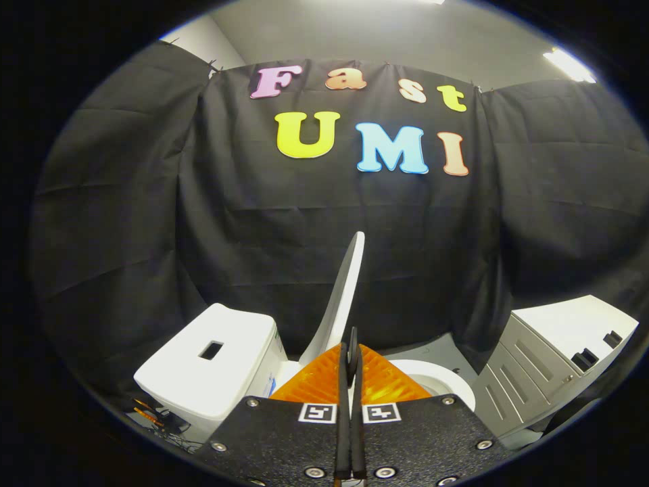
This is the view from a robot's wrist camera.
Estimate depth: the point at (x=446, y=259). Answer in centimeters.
110.5 cm
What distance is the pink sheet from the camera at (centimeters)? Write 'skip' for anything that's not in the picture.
skip
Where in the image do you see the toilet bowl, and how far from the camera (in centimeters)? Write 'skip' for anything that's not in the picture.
(x=439, y=380), 37.5 cm
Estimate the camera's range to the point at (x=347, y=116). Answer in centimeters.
101.2 cm
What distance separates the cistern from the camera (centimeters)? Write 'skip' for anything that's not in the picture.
29.3 cm
